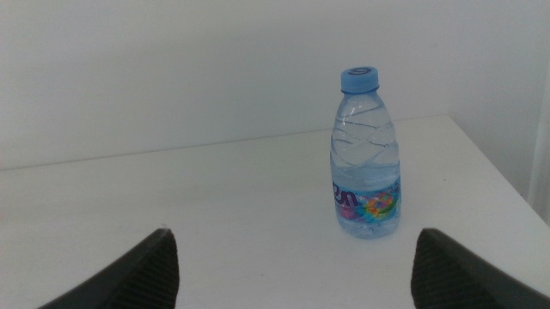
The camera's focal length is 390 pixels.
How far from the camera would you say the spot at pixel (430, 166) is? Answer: around 48.2cm
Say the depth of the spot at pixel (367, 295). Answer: around 32.3cm
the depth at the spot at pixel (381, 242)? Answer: around 37.5cm
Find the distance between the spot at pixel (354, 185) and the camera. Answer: around 34.8cm
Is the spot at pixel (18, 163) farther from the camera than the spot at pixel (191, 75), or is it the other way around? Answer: the spot at pixel (18, 163)
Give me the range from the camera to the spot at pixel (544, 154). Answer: around 60.4cm
